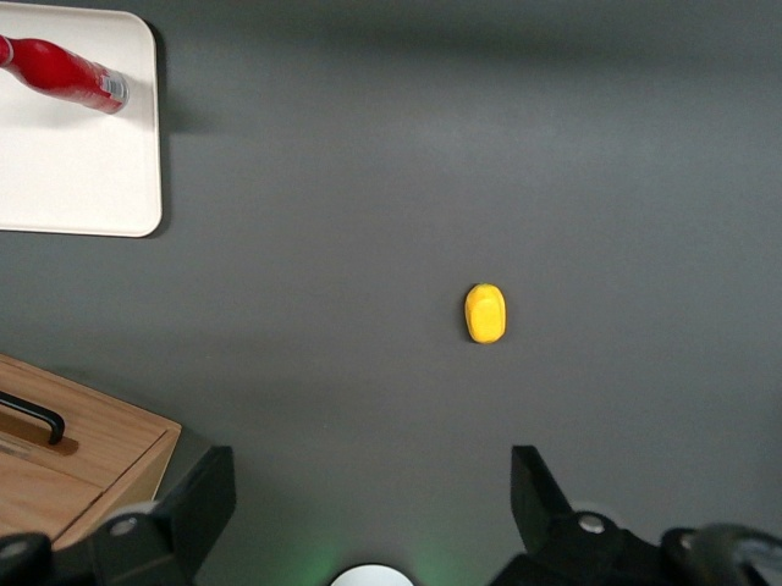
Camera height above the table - 24.7 inches
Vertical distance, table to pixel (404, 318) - 0.0 inches
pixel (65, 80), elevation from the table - 4.6 inches
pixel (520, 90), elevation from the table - 0.0 inches
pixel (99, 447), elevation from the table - 4.3 inches
